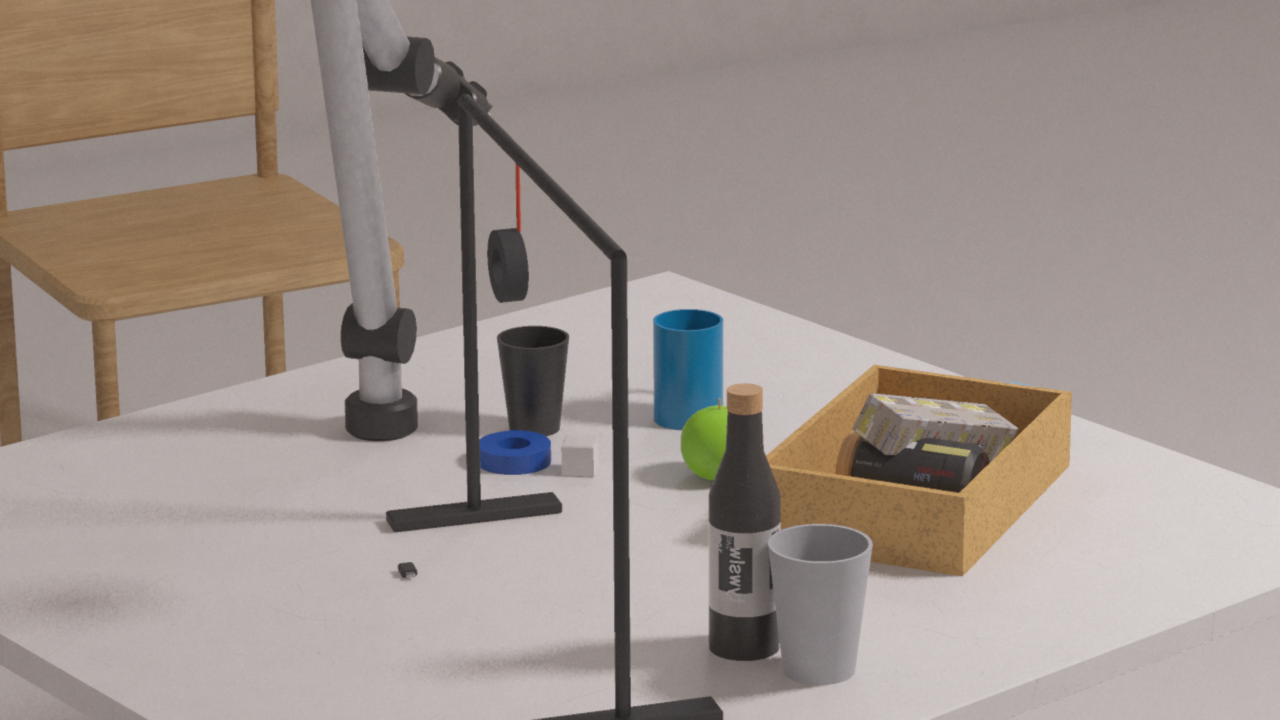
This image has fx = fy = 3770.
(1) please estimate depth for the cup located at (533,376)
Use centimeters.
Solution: About 364cm.
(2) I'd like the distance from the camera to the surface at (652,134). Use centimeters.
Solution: About 692cm.
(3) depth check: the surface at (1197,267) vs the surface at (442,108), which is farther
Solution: The surface at (1197,267).
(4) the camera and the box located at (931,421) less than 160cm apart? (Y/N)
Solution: N.
